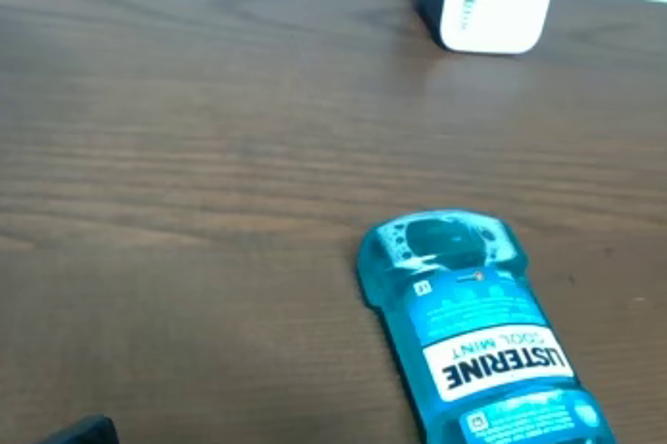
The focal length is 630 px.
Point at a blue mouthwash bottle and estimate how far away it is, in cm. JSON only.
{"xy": [519, 439], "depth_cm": 21.2}
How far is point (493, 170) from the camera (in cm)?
38.9
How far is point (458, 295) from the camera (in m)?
0.258
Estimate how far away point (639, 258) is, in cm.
35.7
